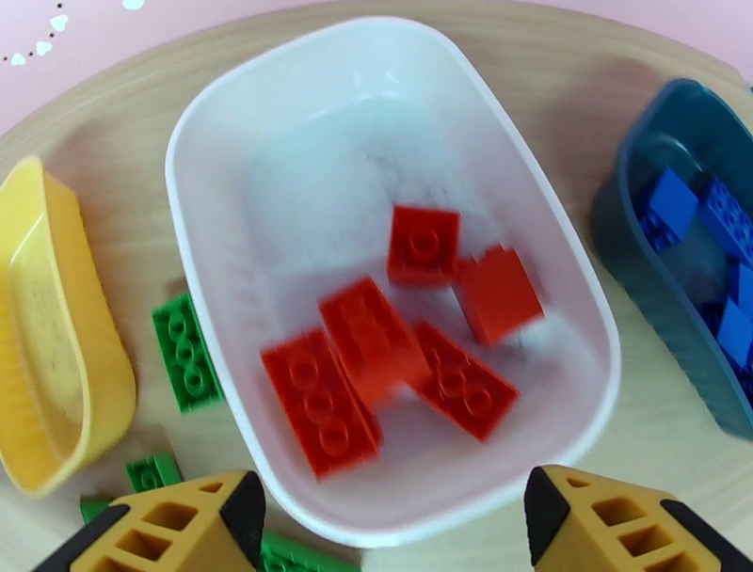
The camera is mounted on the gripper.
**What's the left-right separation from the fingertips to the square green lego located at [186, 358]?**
12 centimeters to the left

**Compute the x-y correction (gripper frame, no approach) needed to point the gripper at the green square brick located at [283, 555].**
6 centimeters to the left, 13 centimeters down

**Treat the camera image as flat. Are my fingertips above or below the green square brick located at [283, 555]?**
above

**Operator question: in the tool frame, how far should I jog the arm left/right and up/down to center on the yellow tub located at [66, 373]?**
25 centimeters to the left, 7 centimeters down

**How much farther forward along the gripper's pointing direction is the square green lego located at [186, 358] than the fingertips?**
around 11 centimeters

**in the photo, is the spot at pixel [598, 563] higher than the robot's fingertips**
no

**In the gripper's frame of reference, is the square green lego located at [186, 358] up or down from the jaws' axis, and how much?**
4 centimeters down

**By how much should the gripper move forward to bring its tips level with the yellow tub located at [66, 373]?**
around 11 centimeters

